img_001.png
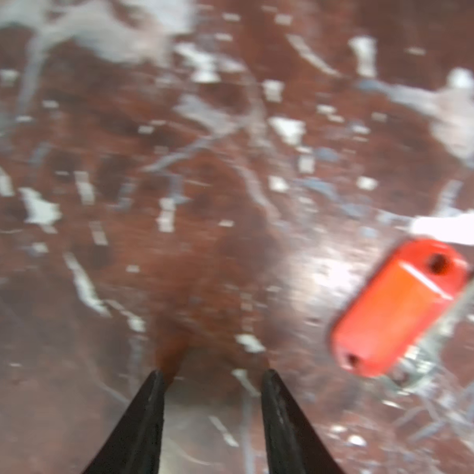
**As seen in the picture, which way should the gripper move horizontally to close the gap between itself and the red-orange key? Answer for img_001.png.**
right

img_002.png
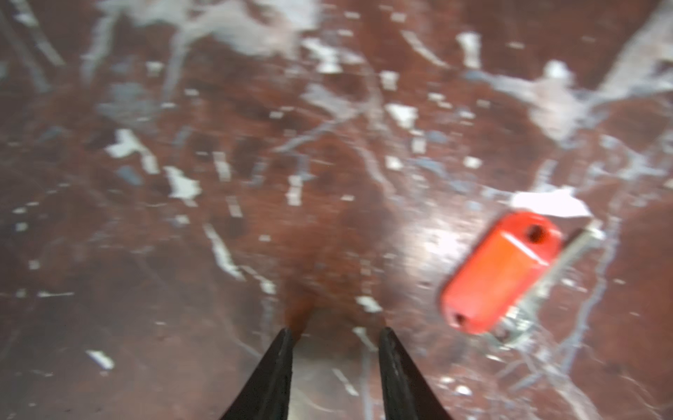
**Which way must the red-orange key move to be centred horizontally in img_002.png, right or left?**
left

